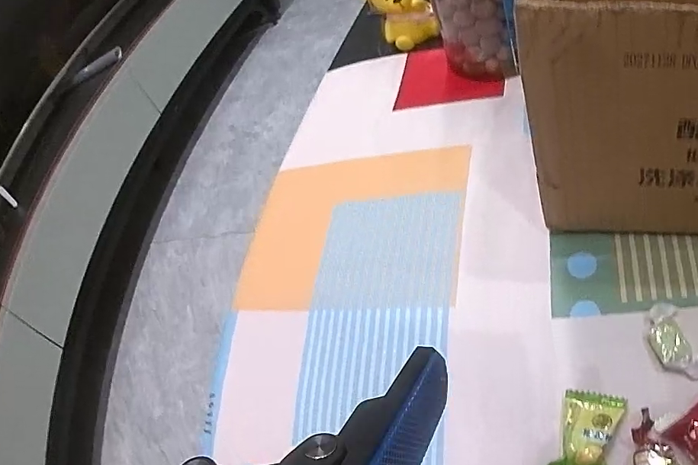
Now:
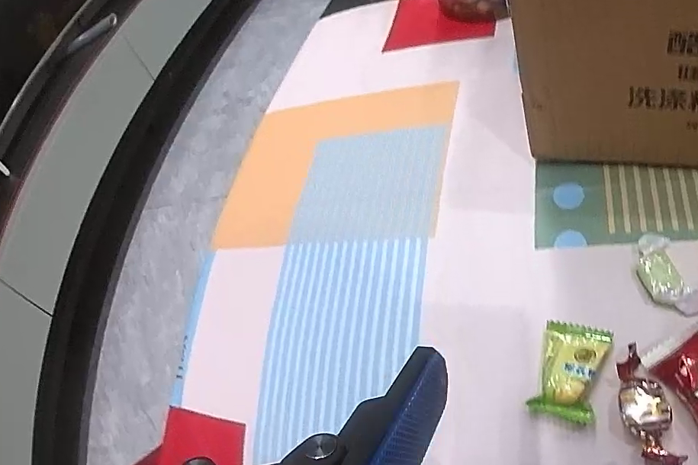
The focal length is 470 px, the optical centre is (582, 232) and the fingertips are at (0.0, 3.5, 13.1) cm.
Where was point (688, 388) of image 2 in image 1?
[697, 449]
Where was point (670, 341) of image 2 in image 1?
[680, 406]
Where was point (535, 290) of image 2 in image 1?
[553, 357]
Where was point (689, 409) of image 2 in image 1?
out of view
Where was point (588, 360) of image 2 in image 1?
[605, 425]
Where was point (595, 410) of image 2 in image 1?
out of view
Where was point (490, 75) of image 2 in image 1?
[501, 139]
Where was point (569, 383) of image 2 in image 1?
[588, 447]
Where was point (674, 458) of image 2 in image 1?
out of view
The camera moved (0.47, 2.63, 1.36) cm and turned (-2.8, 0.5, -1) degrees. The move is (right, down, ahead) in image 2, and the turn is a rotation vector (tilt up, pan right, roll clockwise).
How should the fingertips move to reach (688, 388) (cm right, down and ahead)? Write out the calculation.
In image 1: (697, 449)
Lens distortion: too large to triangulate
Depth by eye ≈ 19.0 cm
Right of the camera ≈ 4.5 cm
Down from the camera ≈ 6.7 cm
Offset = (right, down, depth) − fingertips = (4.5, 6.7, 19.0) − (0.0, 3.5, 13.1) = (4.5, 3.2, 5.9) cm
Between the fingers? no
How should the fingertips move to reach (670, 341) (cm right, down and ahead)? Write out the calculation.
In image 1: (680, 406)
Lens distortion: too large to triangulate
Depth by eye ≈ 20.5 cm
Right of the camera ≈ 3.9 cm
Down from the camera ≈ 4.9 cm
Offset = (right, down, depth) − fingertips = (3.9, 4.9, 20.5) − (0.0, 3.5, 13.1) = (3.9, 1.4, 7.4) cm
Between the fingers? no
